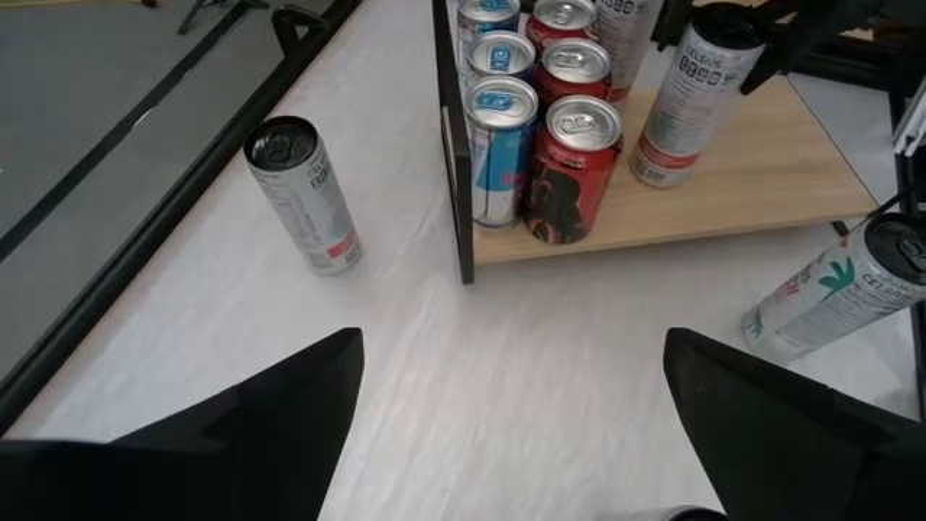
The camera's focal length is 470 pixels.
If the arm swaps the places of the canned beverage at pixel [284, 146] and the white can at pixel [860, 282], which way does the white can at pixel [860, 282] travel in the image, right or left? left
From the camera's view, is it untrue that the white can at pixel [860, 282] is not to the right of the Coke can at pixel [560, 26]? yes
If the robot grabbed at the view's centre and missed the canned beverage at pixel [284, 146], which way should the next attempt move, left or right? left
